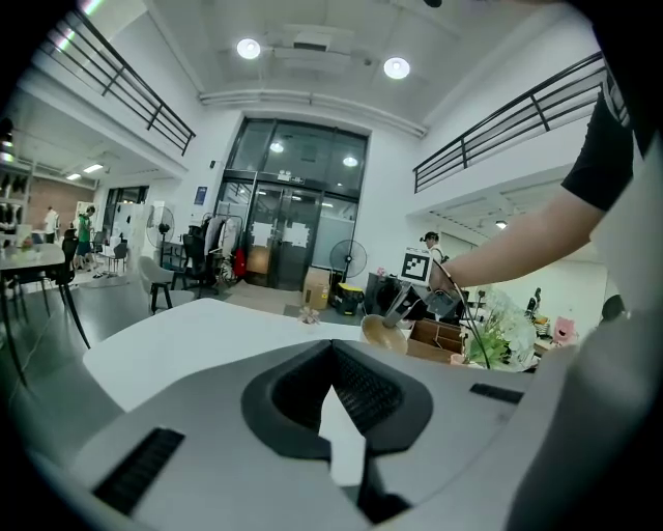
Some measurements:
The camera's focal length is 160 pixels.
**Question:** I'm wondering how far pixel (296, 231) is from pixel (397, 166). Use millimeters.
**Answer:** 3225 millimeters.

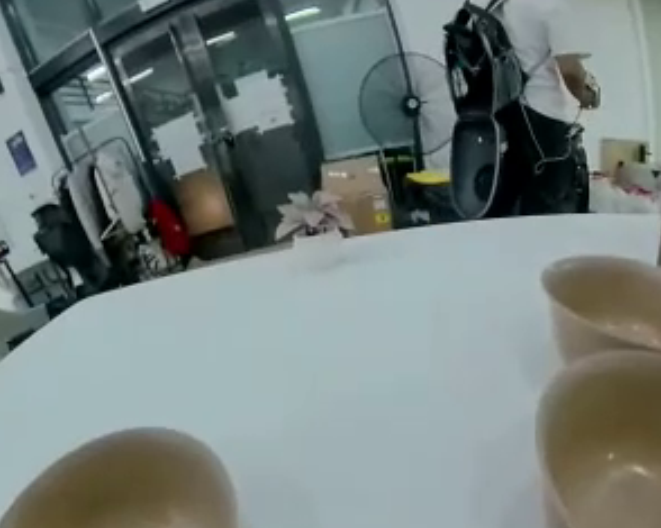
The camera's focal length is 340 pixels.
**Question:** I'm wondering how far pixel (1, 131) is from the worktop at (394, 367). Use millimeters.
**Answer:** 4882 millimeters.

